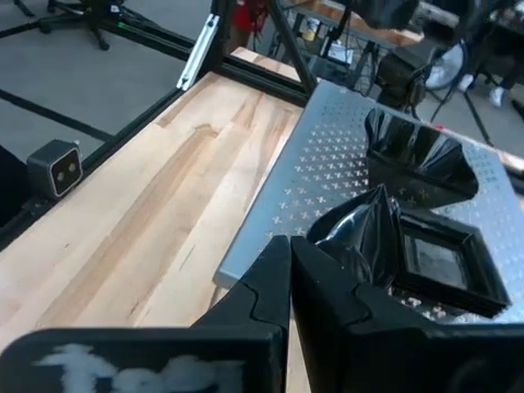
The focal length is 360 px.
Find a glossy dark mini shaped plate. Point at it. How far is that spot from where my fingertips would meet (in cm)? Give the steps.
Where the fingertips would meet: pixel (297, 256), depth ≈ 10.9 cm
Glossy dark mini shaped plate: pixel (416, 162), depth ≈ 28.5 cm
Ahead = object depth − fingertip depth = 28.5 − 10.9 = 17.6 cm
Right of the fingertips ≈ 11.3 cm
Down from the fingertips ≈ -4.6 cm
Total distance = √(ahead² + right² + down²) = √(17.6² + 11.3² + (-4.6)²) = 21.4 cm
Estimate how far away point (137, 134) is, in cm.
50.7
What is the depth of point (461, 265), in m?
0.220
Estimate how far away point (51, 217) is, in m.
0.366
